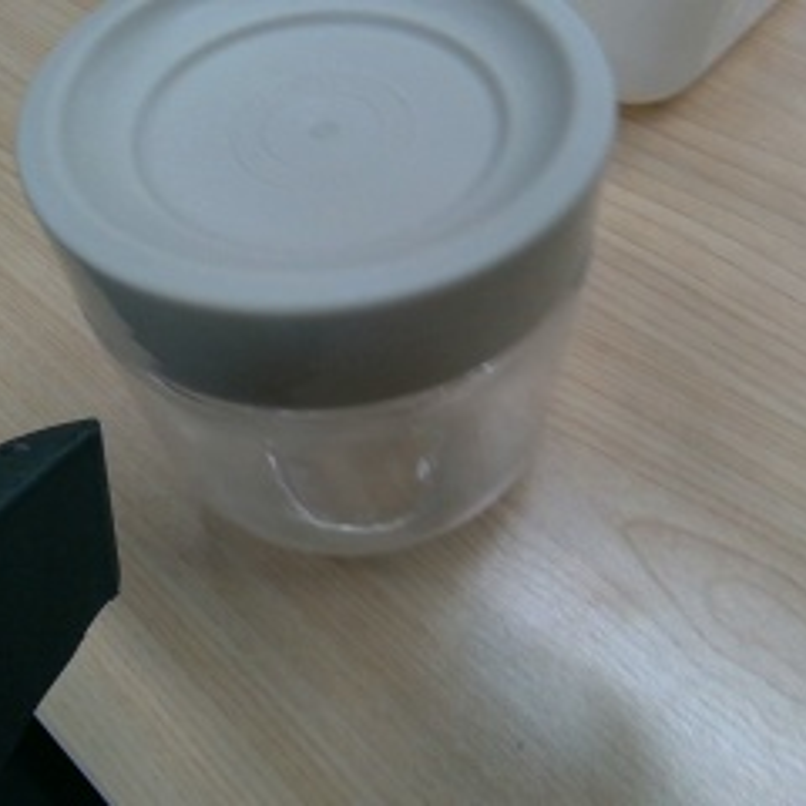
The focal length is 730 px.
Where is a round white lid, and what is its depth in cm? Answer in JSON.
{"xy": [310, 162], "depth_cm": 9.8}
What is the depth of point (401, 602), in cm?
14.7
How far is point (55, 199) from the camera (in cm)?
8.6
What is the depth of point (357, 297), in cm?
7.7
